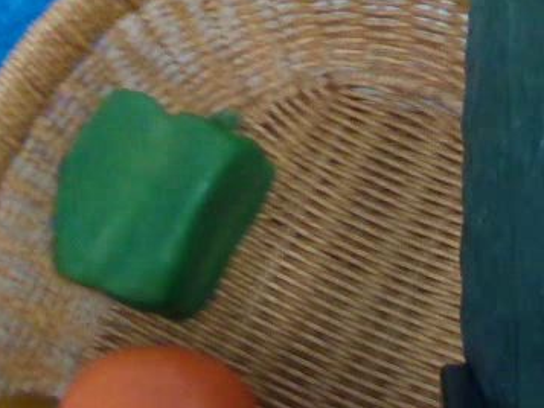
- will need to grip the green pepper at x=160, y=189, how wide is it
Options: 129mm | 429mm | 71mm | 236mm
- 71mm
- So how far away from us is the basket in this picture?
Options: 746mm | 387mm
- 387mm
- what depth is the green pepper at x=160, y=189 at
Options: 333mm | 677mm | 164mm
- 333mm
